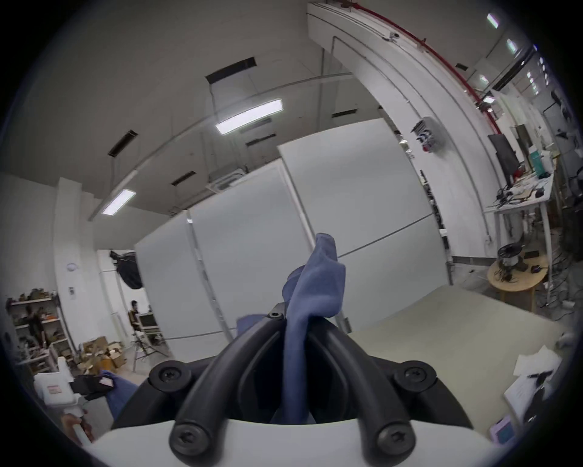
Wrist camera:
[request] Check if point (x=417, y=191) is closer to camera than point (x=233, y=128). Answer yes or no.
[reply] yes
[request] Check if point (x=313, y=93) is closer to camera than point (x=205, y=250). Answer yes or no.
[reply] no
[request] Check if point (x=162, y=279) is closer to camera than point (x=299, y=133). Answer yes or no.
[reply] yes
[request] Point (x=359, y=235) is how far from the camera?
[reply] 134 cm
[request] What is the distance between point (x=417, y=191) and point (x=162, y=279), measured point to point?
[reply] 271 cm
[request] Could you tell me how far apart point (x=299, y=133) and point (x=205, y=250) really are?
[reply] 693 cm
